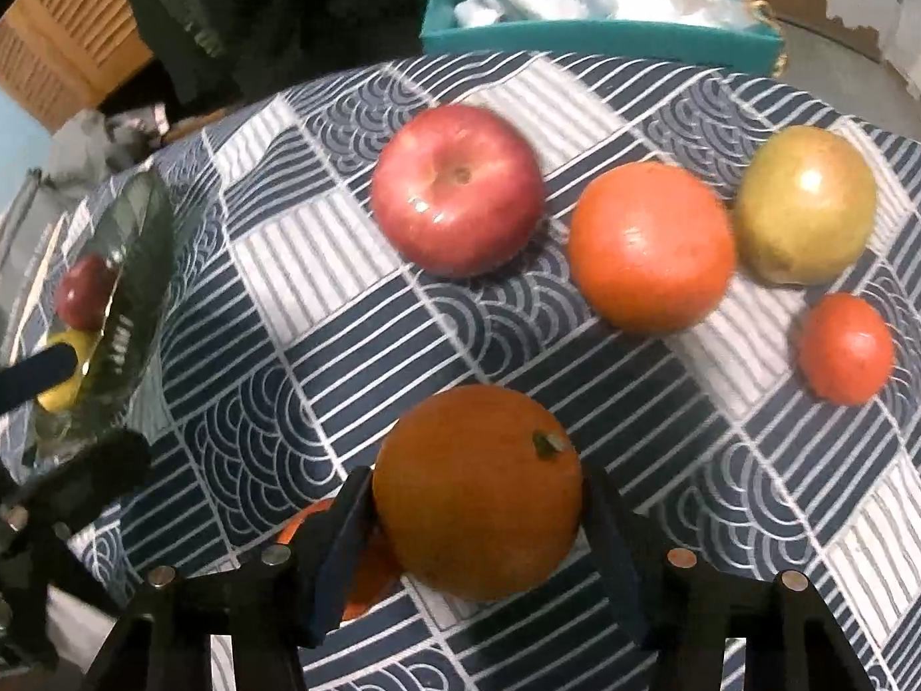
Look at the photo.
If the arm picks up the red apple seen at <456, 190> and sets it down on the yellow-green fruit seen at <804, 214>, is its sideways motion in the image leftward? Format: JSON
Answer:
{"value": "no"}
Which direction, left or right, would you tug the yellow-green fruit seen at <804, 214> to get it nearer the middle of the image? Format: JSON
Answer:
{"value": "left"}
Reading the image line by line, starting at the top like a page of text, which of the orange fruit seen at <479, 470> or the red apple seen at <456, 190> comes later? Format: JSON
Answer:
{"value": "the orange fruit"}
